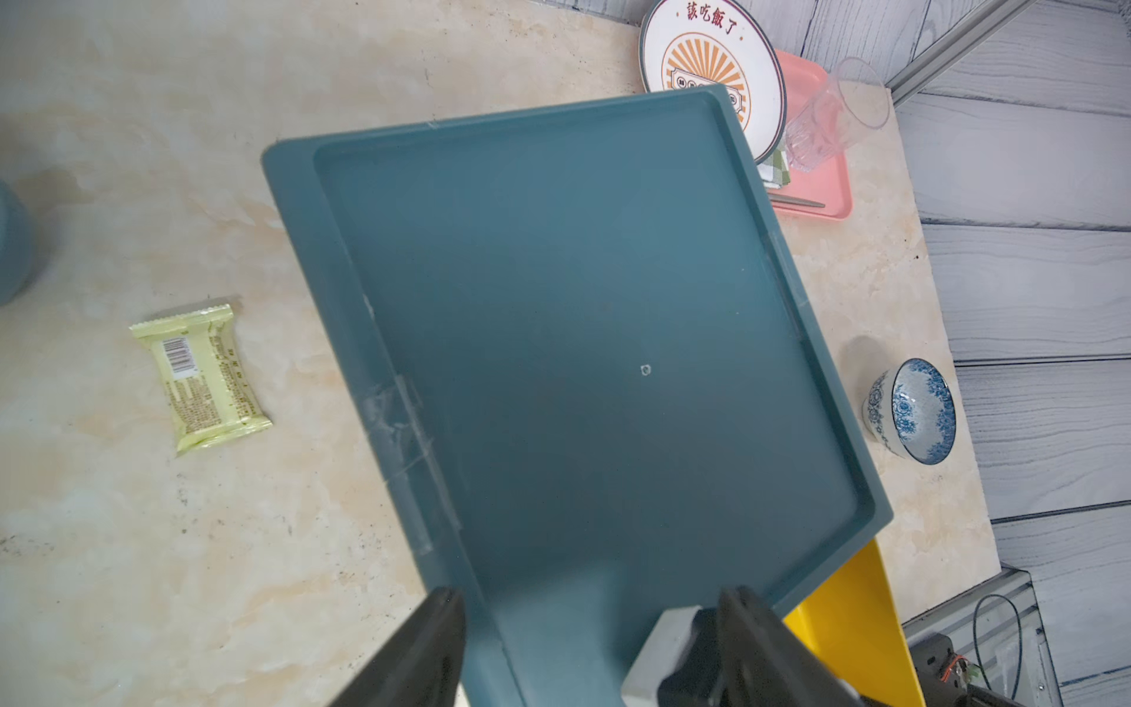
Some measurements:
The physical width of the blue-and-white bowl seen at (917, 411) comes out to 12.2 centimeters.
A straight line from the blue case seen at (581, 306) to the blue-and-white bowl seen at (917, 411) would be 56.1 centimeters long.
For the blue case seen at (581, 306) versus the blue-and-white bowl seen at (917, 411), the deeper object is the blue-and-white bowl.
